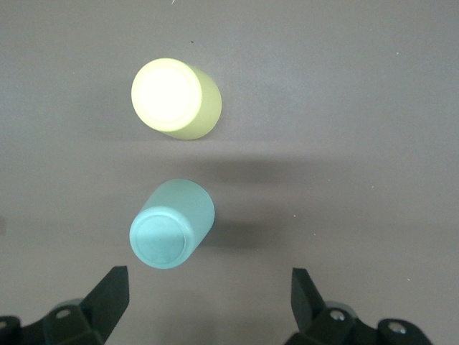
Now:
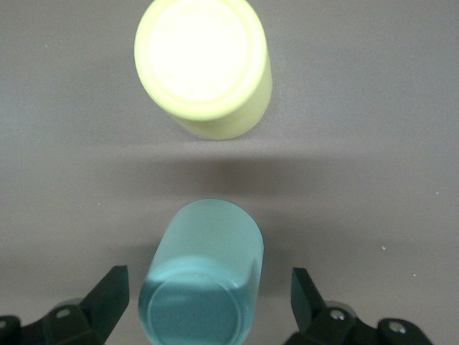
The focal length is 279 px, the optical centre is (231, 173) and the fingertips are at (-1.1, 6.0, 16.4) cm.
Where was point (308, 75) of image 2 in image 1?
[245, 99]
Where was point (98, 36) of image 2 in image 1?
[108, 68]
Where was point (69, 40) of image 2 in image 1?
[88, 70]
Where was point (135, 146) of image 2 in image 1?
[130, 141]
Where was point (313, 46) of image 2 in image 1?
[248, 80]
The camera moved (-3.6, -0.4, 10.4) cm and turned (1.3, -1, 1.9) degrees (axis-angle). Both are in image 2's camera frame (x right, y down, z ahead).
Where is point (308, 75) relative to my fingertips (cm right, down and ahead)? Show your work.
Same point in image 1: (245, 99)
Lens distortion: small
With the camera's turn undone = (245, 99) rotated by (-1.3, 1, -1.9) degrees = (247, 105)
Shift in x = 247 - 308 = -61 px
Pixels from centre = 247 - 231 = 16 px
Depth = (focal length * move right - pixels from centre * move ahead) / shift = (279 * (-3.6) - 16 * 10.4) / (-61) = (-1004.4 - 166.4) / (-61) = -1170.8 / (-61) = 19.2 cm
Right of the camera = (x - centre x) * depth / focal length = (308 - 231) * 19.2 / 279 = 5.3 cm
Down from the camera = (y - centre y) * depth / focal length = (75 - 173) * 19.2 / 279 = -6.7 cm
From the fingertips = (right, down, depth) - fingertips = (5.3, -6.7, 19.2) - (-1.1, 6.0, 16.4) = (6.4, -12.7, 2.8) cm
Between the fingers? no
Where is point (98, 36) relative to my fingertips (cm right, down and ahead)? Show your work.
Same point in image 1: (108, 68)
Lens distortion: small
With the camera's turn undone = (108, 68) rotated by (-1.3, 1, -1.9) degrees = (111, 80)
Shift in y = 80 - 36 = 44 px
Pixels from centre = 80 - 173 = -93 px
Depth = (focal length * move down - pixels from centre * move ahead) / shift = (279 * (-0.4) - (-93) * 10.4) / 44 = (-111.6 - (-967.2)) / 44 = 855.6 / 44 = 19.4 cm
Right of the camera ~ -9.4 cm
Down from the camera ~ -9.7 cm
From the fingertips = (right, down, depth) - fingertips = (-9.4, -9.7, 19.4) - (-1.1, 6.0, 16.4) = (-8.3, -15.7, 3.0) cm
Between the fingers? no
